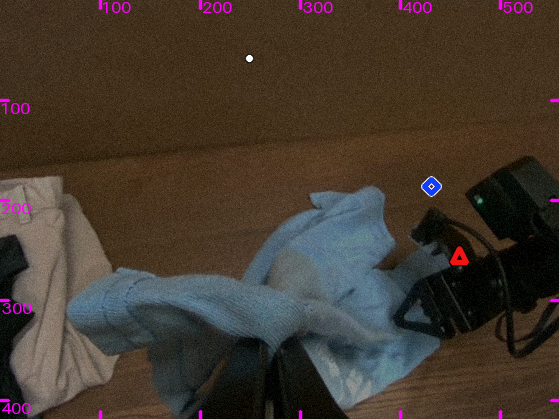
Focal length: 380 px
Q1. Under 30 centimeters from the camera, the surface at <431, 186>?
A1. No

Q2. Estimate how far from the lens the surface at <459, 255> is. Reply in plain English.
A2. The surface at <459, 255> is at a depth of 42.2 centimeters.

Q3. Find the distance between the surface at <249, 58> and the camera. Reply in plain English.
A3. In camera coordinates, the surface at <249, 58> has a depth of 50.3 centimeters.

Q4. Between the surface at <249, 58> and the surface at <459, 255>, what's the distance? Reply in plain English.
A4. Going straight from the surface at <249, 58> to the surface at <459, 255> covers 35.7 centimeters.

